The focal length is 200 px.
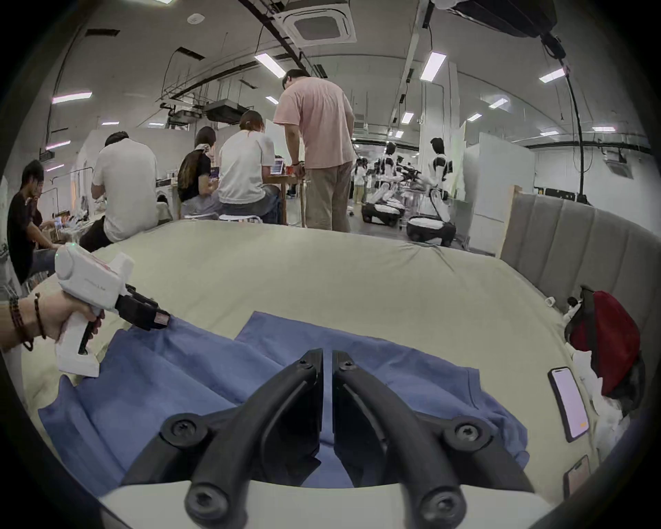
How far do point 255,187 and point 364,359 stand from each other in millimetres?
1320

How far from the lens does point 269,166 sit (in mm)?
1234

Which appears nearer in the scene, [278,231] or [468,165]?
[278,231]

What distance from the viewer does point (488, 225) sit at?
85.22 inches

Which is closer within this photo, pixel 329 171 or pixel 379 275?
pixel 379 275

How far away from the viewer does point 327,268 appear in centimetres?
52.2

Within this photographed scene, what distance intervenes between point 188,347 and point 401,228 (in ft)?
11.469

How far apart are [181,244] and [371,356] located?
0.770m

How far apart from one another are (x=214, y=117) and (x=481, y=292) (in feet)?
26.330

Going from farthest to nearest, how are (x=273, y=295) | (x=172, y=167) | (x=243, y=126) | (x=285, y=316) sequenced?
(x=172, y=167) > (x=243, y=126) > (x=273, y=295) > (x=285, y=316)

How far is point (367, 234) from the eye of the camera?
9.145 ft

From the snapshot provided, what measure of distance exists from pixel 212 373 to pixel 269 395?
19.4 cm

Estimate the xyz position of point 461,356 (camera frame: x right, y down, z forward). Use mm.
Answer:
(209, 146, 246)

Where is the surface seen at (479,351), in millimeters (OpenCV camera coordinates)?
(254, 147, 251)

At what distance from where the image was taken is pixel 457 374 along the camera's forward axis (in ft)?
0.670

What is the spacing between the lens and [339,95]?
1089 mm

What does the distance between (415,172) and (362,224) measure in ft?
4.507

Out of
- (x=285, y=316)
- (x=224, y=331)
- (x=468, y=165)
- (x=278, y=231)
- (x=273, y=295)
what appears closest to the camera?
(x=224, y=331)

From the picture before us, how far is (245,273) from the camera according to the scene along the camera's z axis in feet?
1.493

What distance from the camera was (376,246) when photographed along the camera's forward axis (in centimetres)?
73.7

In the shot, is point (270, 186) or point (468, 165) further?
point (468, 165)

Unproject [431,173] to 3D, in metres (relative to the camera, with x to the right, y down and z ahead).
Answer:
(1.356, -1.226, 2.231)

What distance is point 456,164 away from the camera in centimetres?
259.7
